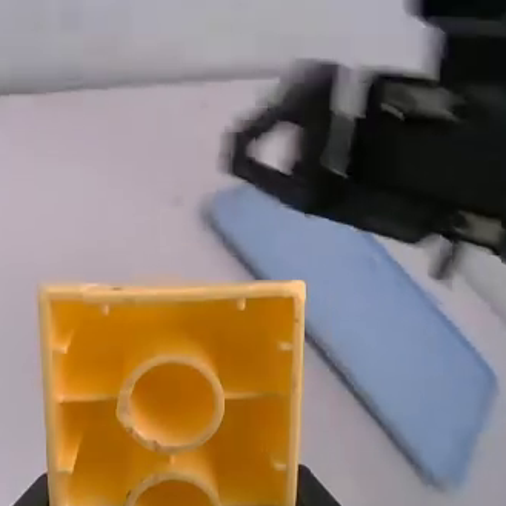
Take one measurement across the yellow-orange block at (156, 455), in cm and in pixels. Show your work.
Actual size ≈ 3.3 cm
Endpoints: (47, 457), (299, 454)
Apparent size = √((299 − 47)² + (457 − 454)²) = 252 px
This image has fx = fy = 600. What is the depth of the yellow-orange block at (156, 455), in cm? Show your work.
Depth = focal length × actual size ÷ apparent size = 600 × 3.3 ÷ 252 = 7.9 cm
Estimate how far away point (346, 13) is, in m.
0.968
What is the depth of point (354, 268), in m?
0.750
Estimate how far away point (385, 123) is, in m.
0.249
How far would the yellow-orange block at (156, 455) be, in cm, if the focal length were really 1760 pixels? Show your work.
Depth = focal length × actual size ÷ apparent size = 1760 × 3.3 ÷ 252 = 23.0 cm
